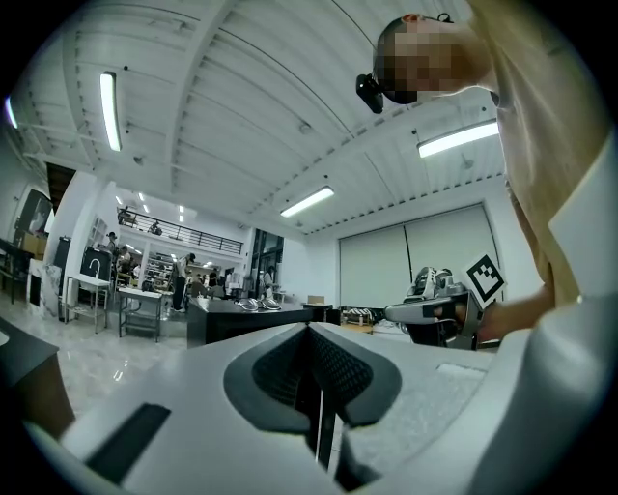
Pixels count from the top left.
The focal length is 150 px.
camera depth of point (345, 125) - 1.4 m
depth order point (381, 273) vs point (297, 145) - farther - point (381, 273)
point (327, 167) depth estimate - 1.9 m
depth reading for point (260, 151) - 1.8 m
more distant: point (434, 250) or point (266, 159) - point (434, 250)
